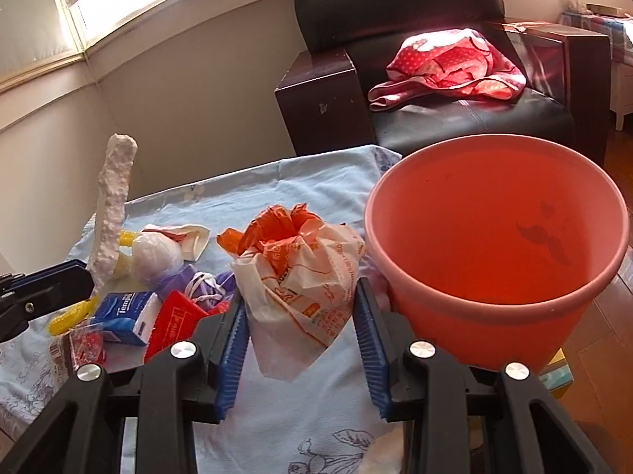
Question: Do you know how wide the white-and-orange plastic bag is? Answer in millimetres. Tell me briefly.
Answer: 42 mm, roughly.

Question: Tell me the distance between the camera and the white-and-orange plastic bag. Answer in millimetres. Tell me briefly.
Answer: Approximately 112 mm.

